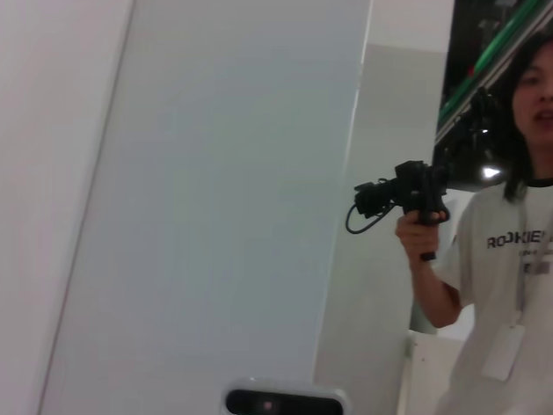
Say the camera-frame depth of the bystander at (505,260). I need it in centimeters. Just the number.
98.0
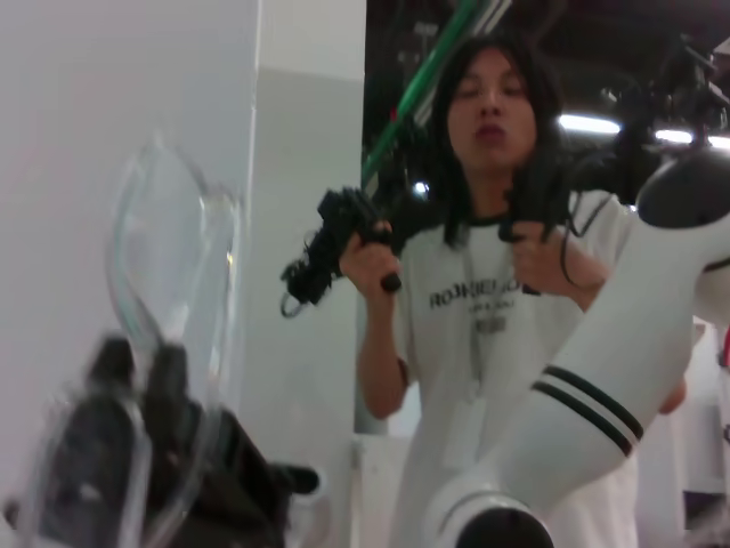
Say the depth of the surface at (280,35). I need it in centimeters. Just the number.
191.8
